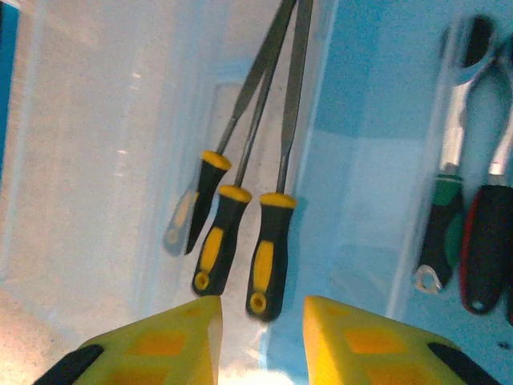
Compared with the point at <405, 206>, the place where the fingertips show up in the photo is lower.
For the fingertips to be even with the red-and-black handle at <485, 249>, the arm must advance 6.1 centimetres.
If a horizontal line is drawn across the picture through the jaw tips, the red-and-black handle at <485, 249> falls above it.
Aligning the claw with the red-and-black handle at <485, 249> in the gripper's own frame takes 11.4 centimetres to the right and 2.2 centimetres down.
